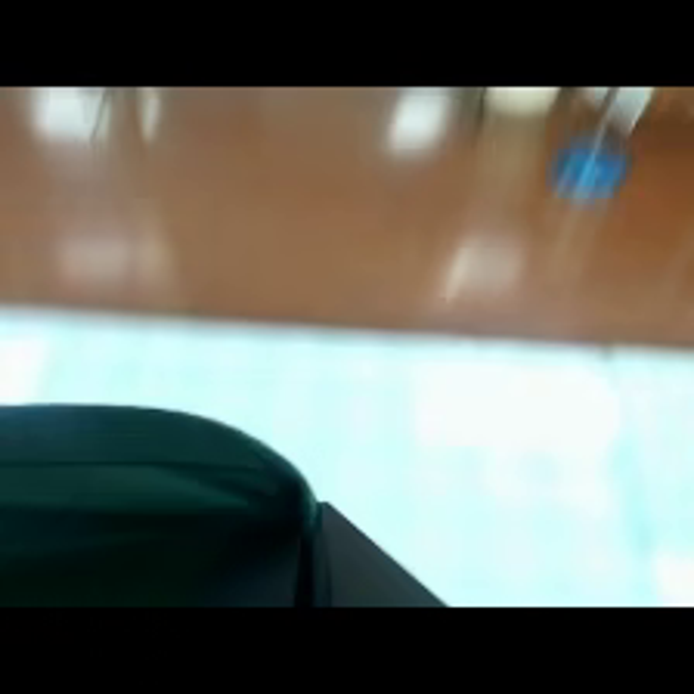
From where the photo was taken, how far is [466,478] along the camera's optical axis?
0.743 metres

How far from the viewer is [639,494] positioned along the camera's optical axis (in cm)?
73.3

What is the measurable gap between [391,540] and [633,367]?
0.375 m

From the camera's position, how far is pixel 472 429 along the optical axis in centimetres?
78.2

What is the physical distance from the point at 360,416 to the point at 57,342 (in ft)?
1.249

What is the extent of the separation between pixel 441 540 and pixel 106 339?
462 millimetres

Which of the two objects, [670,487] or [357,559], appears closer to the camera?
[357,559]

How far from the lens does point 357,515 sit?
71.6cm

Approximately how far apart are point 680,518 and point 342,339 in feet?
1.346

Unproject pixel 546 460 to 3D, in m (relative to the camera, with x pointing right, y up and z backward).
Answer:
(0.262, -0.080, -0.758)

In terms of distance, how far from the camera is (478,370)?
2.743 ft

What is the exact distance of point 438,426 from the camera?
0.785 meters

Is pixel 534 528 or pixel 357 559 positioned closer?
pixel 357 559

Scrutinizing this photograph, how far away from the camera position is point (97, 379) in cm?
82.8

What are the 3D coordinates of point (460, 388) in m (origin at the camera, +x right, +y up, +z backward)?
(0.183, -0.004, -0.818)

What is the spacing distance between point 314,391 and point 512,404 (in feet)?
0.738

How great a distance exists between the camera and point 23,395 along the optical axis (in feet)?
2.672

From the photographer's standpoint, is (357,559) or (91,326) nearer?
(357,559)

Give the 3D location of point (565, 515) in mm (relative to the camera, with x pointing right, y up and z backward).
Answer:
(267, -132, -718)

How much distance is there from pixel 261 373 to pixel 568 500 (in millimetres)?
363

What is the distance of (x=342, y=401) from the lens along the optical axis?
808 mm
